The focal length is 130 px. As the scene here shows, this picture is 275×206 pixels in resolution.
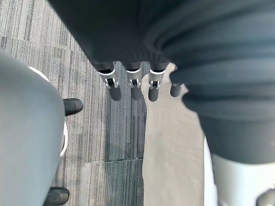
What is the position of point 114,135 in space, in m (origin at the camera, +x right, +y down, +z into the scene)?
(-0.122, 0.130, 0.585)

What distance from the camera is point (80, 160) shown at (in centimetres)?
52.9

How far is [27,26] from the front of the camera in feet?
1.701

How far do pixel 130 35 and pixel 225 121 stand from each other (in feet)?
0.202

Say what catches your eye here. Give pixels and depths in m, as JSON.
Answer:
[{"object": "floor", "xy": [107, 141], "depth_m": 0.573}]

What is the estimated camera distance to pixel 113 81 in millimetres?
135

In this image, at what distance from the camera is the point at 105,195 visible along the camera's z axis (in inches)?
21.82

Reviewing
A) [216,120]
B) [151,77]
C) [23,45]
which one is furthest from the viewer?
[23,45]

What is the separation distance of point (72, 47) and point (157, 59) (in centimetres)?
62.2

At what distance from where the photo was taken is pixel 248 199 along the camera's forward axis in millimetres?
62

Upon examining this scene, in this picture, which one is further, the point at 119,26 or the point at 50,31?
the point at 50,31

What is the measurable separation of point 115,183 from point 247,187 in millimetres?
614

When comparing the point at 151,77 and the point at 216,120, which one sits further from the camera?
the point at 151,77

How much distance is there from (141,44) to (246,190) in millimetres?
90

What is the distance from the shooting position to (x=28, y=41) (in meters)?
0.516

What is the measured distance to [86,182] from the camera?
53.2 cm

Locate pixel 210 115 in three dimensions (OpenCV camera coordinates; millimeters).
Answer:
(32, 4, 62)

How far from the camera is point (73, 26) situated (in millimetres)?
64
